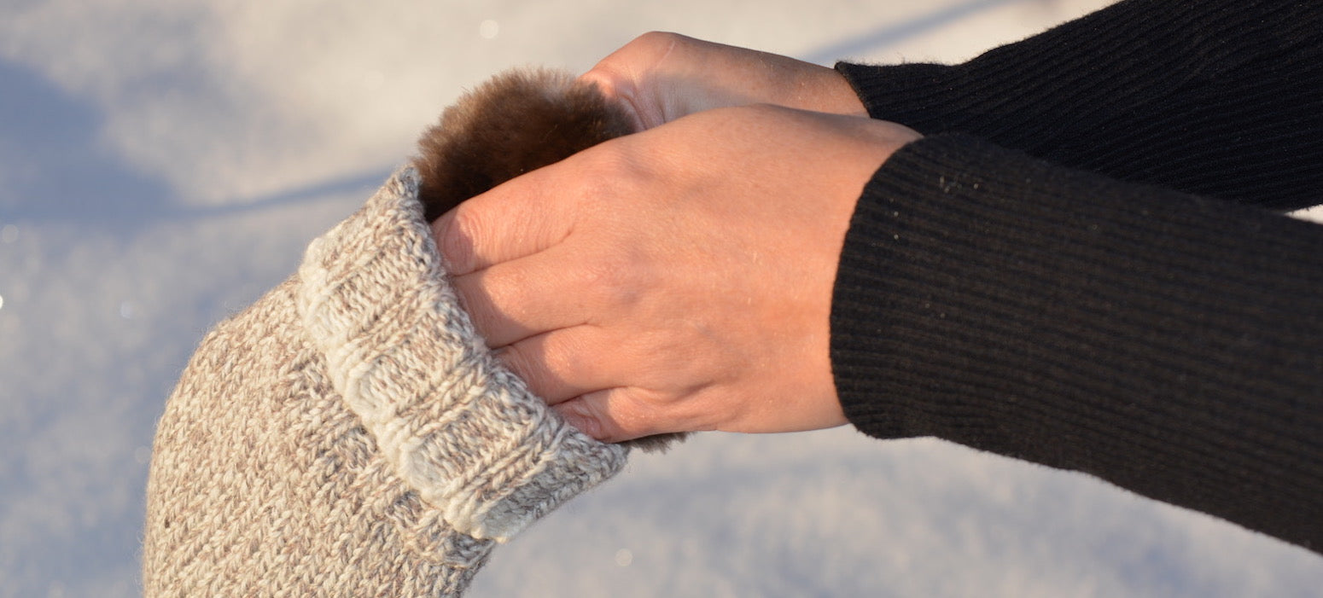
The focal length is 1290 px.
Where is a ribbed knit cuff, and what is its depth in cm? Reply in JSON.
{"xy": [435, 374], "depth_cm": 41.7}
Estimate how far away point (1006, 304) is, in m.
0.377
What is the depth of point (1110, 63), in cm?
54.7
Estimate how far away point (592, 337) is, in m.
0.440
